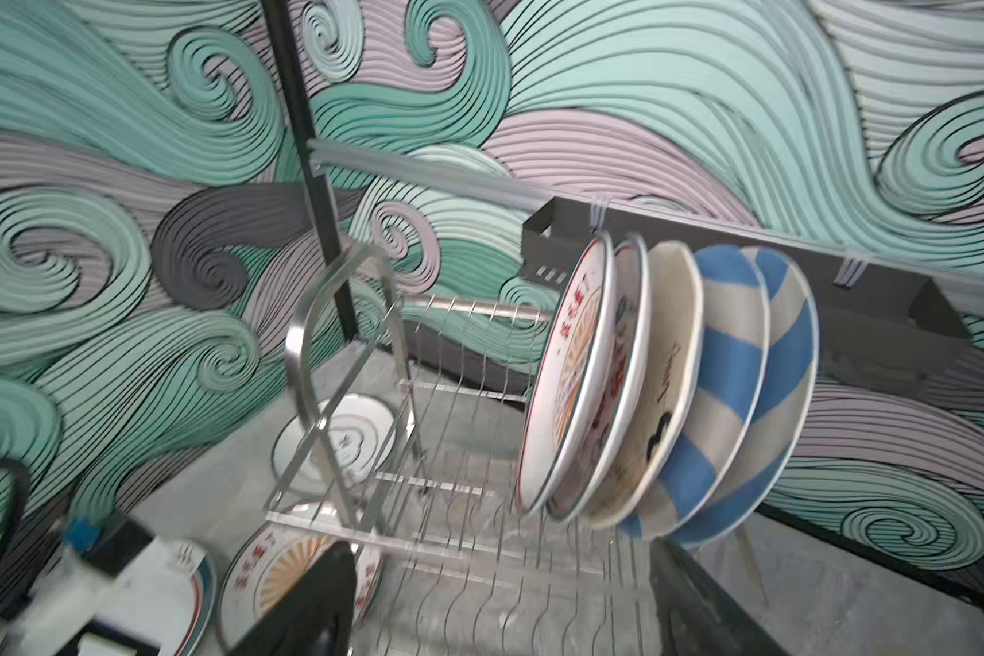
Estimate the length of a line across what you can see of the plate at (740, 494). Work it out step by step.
Physical size ≈ 15.0 cm
Opposite edges: (725, 534), (792, 262)
Size in pixels = sqrt((792 - 725)^2 + (534 - 262)^2) = 280 px
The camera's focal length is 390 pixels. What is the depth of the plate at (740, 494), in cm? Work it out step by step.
Depth = focal length * physical size / size in pixels = 390 * 15.0 / 280 = 20.9 cm
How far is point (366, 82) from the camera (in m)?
0.604
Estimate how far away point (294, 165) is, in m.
0.706
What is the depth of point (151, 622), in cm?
46.8
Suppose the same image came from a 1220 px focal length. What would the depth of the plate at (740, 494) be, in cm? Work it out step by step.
Depth = focal length * physical size / size in pixels = 1220 * 15.0 / 280 = 65.4 cm
